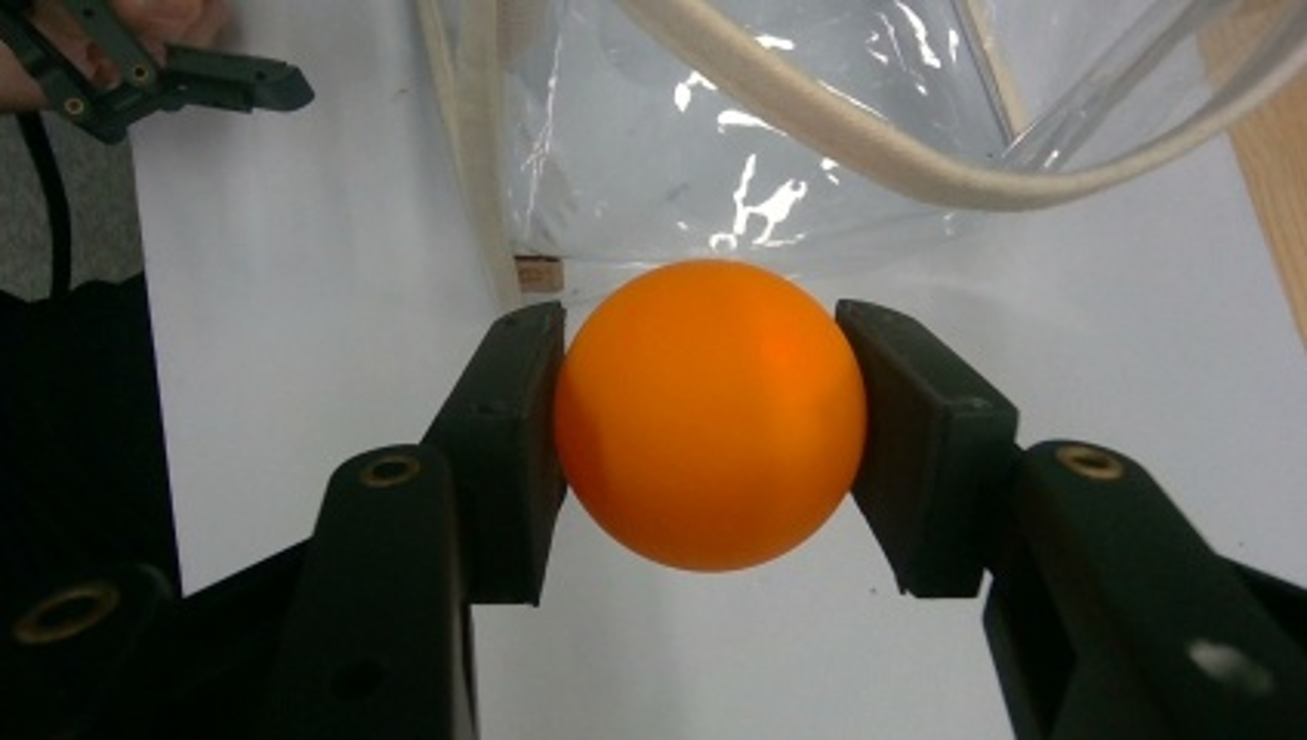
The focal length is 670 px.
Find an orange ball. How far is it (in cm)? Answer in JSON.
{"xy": [710, 399], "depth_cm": 8.4}
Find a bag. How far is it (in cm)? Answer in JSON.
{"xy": [790, 134], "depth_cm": 9.8}
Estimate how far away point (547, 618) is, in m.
0.28
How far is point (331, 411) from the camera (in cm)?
29.7
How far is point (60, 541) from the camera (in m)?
0.39
